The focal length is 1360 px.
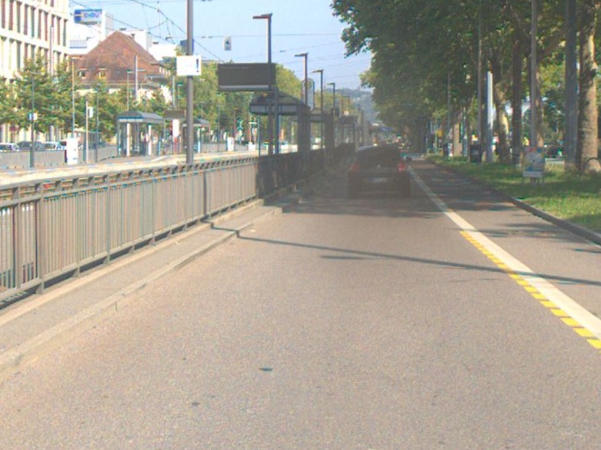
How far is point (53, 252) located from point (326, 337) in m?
2.69

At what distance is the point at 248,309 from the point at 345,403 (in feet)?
15.0

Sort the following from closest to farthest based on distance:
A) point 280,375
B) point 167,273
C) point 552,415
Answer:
point 552,415 < point 280,375 < point 167,273

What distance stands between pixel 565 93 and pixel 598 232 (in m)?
28.9

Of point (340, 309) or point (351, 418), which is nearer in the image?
point (351, 418)

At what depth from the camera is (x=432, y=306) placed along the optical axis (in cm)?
1347

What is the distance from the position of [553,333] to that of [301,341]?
2281 millimetres

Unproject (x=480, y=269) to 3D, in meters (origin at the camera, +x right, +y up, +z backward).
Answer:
(2.31, -0.55, -17.76)

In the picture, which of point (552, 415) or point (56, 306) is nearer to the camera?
point (552, 415)

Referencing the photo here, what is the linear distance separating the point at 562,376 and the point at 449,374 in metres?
0.85

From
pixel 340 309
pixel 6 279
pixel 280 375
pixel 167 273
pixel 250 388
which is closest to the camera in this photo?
pixel 250 388

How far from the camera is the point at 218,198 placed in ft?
79.4

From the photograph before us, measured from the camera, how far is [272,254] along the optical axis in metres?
19.0

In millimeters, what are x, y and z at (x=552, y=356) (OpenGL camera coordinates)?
(1892, -936, -10454)

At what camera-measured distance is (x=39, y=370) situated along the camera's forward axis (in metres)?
8.99

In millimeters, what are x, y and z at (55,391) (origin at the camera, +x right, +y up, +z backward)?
(-1496, -970, -8271)

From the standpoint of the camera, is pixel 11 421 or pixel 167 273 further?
pixel 167 273

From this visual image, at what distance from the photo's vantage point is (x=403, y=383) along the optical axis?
9078 mm

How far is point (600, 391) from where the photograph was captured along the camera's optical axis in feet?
29.1

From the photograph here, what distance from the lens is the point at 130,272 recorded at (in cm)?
1458

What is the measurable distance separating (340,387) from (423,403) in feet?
2.11

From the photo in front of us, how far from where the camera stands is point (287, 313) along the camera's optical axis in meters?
12.5

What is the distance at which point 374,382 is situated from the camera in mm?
9010
